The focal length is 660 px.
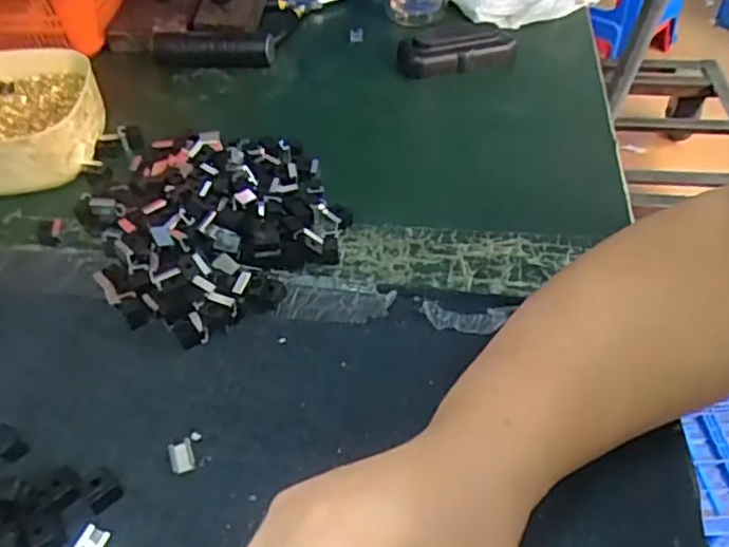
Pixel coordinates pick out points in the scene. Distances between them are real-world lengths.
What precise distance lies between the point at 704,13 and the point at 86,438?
244.6 cm

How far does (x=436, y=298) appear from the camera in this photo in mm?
420

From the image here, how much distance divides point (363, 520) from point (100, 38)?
603 mm

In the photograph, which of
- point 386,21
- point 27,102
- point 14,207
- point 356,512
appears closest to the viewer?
point 356,512

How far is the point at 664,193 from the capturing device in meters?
1.36

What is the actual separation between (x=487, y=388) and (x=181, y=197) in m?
0.27

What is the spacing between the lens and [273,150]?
516 mm

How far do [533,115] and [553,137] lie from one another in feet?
0.09

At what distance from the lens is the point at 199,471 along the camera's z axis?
0.34 metres

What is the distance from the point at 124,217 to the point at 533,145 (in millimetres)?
338

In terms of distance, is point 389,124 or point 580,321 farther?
point 389,124

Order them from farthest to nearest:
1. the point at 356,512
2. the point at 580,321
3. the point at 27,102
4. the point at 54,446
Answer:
1. the point at 27,102
2. the point at 54,446
3. the point at 580,321
4. the point at 356,512

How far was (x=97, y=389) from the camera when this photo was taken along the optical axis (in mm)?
382

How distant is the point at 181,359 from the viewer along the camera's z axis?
0.39 metres

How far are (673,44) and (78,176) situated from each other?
2113mm

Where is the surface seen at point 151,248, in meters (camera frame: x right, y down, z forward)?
(-0.139, -0.016, 0.432)

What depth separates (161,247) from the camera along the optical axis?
17.03 inches

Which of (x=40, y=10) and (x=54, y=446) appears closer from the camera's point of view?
(x=54, y=446)

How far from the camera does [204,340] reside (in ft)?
1.31

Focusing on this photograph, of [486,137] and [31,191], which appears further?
[486,137]

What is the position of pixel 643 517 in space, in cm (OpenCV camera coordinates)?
(13.3, 11.6, 31.5)

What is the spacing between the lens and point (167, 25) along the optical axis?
0.65 meters

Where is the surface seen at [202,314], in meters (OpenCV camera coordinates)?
(-0.097, 0.024, 0.394)
